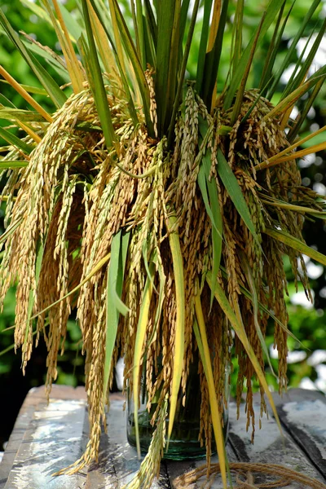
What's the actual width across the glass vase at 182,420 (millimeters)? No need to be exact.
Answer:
103 mm
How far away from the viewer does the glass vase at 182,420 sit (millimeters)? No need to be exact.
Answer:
929 mm
